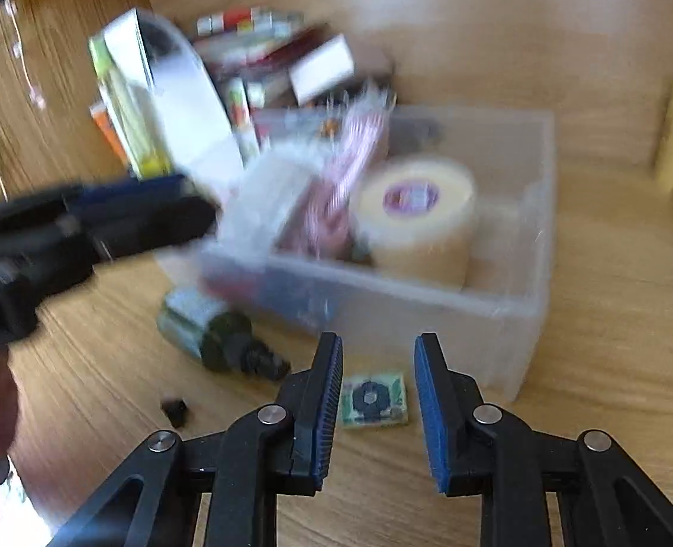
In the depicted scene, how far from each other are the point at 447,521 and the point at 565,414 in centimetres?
7.8

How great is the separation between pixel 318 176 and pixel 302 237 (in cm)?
3.8

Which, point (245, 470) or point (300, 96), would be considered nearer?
point (245, 470)

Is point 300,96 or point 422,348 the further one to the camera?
point 300,96

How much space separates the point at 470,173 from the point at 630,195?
15.1 cm

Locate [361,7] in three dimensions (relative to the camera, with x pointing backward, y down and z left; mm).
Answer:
(-293, -263, -18)

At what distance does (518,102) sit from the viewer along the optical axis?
287 millimetres

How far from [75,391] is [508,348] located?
0.309 m

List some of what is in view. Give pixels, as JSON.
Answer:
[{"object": "box", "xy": [529, 241]}]

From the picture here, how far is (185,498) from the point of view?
0.219 ft

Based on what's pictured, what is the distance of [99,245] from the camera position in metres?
0.091

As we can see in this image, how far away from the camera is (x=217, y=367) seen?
7.86 inches

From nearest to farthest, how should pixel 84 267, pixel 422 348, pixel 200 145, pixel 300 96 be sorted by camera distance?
pixel 84 267 < pixel 422 348 < pixel 300 96 < pixel 200 145

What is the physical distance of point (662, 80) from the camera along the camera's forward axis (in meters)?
0.186

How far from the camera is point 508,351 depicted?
0.130 meters

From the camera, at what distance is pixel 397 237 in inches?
6.58

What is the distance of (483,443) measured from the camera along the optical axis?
2.83 inches

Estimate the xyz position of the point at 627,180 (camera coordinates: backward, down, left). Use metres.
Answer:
(-0.243, -0.082, -0.258)
